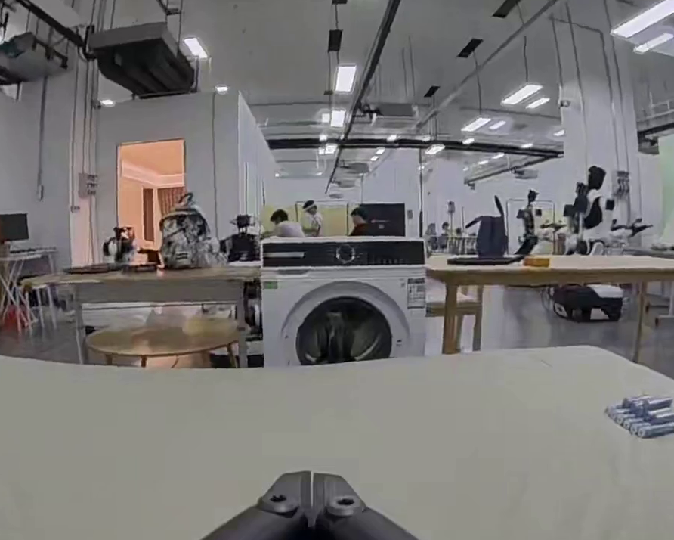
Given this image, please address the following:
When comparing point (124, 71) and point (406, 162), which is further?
point (406, 162)

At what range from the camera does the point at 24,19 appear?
4178 mm

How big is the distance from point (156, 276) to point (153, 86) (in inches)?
214.28

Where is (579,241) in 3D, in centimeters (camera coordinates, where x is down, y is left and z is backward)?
(-32.2, -260.0, -416.6)

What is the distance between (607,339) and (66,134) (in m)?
7.200

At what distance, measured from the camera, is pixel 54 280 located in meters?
1.490

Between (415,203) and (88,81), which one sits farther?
(415,203)

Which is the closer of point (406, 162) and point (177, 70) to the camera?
point (177, 70)

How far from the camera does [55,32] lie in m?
4.851

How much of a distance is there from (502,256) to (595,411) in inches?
55.61

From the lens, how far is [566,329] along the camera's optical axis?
156.02 inches

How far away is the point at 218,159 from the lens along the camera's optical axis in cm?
630.4

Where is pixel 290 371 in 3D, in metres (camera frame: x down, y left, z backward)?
(0.230, 0.104, -0.950)

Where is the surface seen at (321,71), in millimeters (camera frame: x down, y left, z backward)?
(-4108, 280, -8320)

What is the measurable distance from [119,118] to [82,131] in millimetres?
667

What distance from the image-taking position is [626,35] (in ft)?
13.691

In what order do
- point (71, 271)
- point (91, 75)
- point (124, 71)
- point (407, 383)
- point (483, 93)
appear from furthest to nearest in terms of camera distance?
1. point (483, 93)
2. point (91, 75)
3. point (124, 71)
4. point (71, 271)
5. point (407, 383)

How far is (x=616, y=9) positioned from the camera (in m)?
5.573

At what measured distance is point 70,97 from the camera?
527.6 cm

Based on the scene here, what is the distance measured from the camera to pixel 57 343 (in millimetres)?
3228

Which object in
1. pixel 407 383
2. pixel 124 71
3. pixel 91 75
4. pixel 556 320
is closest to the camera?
pixel 407 383

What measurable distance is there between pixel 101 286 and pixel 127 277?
151 millimetres

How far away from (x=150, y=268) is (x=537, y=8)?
8.299 m
